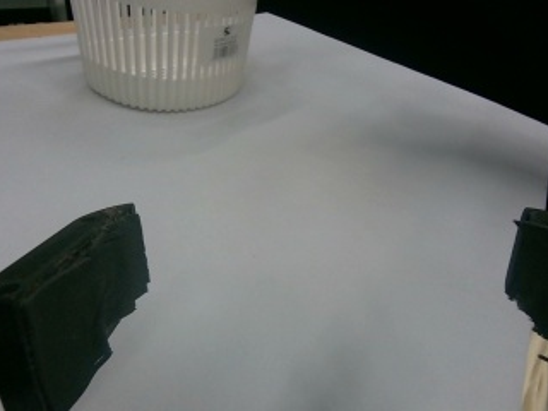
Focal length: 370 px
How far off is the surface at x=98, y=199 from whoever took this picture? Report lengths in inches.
9.0 in.
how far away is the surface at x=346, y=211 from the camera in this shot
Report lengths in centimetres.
26.4 cm.
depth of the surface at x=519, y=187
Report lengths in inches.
13.5 in.
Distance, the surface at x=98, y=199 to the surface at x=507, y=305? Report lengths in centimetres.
25.8 cm.
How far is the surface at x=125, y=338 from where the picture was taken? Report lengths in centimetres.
16.5 cm.
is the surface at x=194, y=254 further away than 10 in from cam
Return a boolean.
False
